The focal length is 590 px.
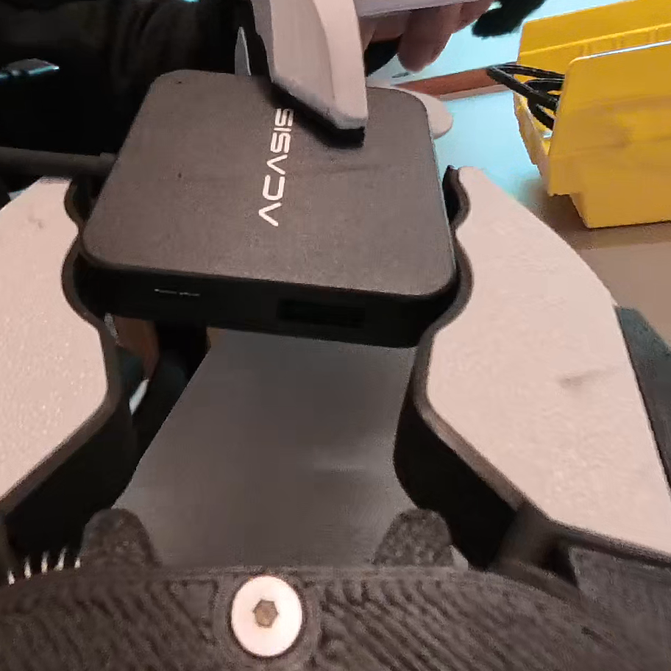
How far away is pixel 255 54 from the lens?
157 millimetres

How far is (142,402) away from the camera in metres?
0.386

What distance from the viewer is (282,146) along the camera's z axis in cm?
10.7

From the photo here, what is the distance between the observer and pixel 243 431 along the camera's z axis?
266 mm

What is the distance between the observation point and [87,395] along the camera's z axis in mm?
74

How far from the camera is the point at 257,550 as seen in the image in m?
0.216

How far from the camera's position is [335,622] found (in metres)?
0.056

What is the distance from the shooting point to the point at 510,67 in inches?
17.94

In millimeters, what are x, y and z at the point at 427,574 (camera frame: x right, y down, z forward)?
(8, 20, 60)

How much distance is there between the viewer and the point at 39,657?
0.170ft
